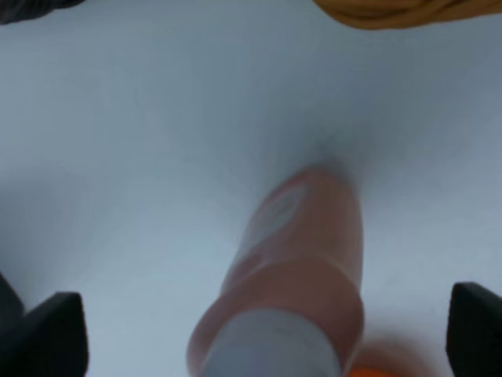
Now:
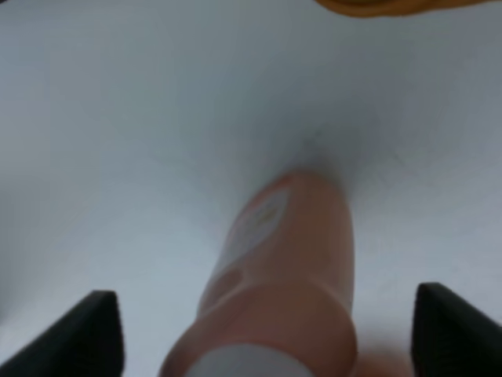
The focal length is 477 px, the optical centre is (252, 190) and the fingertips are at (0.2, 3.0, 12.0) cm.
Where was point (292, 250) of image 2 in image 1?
[304, 236]
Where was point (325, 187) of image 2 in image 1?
[337, 182]
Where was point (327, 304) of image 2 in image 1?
[335, 278]
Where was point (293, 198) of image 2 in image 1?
[308, 192]
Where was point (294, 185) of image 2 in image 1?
[309, 181]
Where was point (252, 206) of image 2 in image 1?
[269, 201]
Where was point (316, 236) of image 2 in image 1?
[326, 225]
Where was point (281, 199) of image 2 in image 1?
[296, 193]
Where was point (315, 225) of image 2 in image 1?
[326, 215]
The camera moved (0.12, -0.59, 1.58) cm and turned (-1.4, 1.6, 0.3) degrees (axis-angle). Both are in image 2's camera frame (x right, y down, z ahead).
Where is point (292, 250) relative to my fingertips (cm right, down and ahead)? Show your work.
Match in image 1: (304, 236)
Lens distortion: small
With the camera's turn undone = (304, 236) rotated by (1.4, -1.6, -0.3) degrees = (291, 224)
Disparity in y = 224 - 250 = -26 px
Pixels from centre = 224 - 190 = 34 px
Depth = (focal length * move down - pixels from centre * move ahead) / disparity = (477 * (-0.59) - 34 * 1.58) / (-26) = (-281.43 - 53.72) / (-26) = -335.15 / (-26) = 12.9 cm
Right of the camera = (x - centre x) * depth / focal length = (292 - 252) * 12.9 / 477 = 1.1 cm
Down from the camera = (y - centre y) * depth / focal length = (250 - 190) * 12.9 / 477 = 1.6 cm
Offset = (right, down, depth) - fingertips = (1.1, 1.6, 12.9) - (0.2, 3.0, 12.0) = (0.9, -1.4, 0.9) cm
Between the fingers? maybe
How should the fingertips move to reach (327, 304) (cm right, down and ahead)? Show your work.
Match in image 1: (335, 278)
Lens distortion: small
With the camera's turn undone = (335, 278) rotated by (1.4, -1.6, -0.3) degrees = (321, 265)
Disparity in y = 265 - 304 = -39 px
Pixels from centre = 265 - 190 = 75 px
Depth = (focal length * move down - pixels from centre * move ahead) / disparity = (477 * (-0.59) - 75 * 1.58) / (-39) = (-281.43 - 118.5) / (-39) = -399.93 / (-39) = 10.3 cm
Right of the camera = (x - centre x) * depth / focal length = (327 - 252) * 10.3 / 477 = 1.6 cm
Down from the camera = (y - centre y) * depth / focal length = (304 - 190) * 10.3 / 477 = 2.5 cm
Offset = (right, down, depth) - fingertips = (1.6, 2.5, 10.3) - (0.2, 3.0, 12.0) = (1.4, -0.5, -1.7) cm
Between the fingers? maybe
